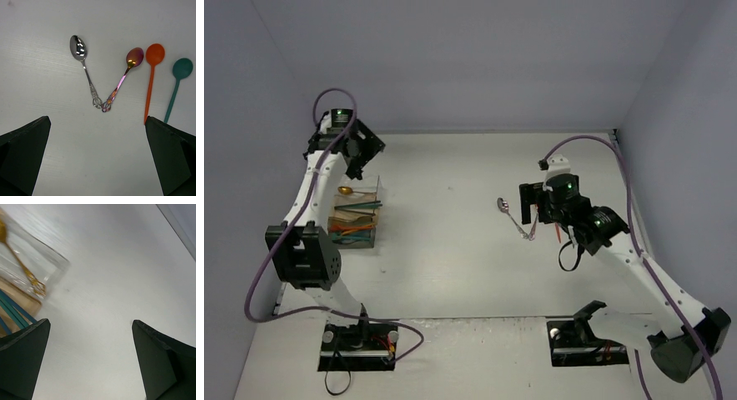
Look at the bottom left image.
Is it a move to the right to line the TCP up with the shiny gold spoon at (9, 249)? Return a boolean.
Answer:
false
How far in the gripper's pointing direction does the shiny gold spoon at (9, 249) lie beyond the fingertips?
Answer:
6.6 in
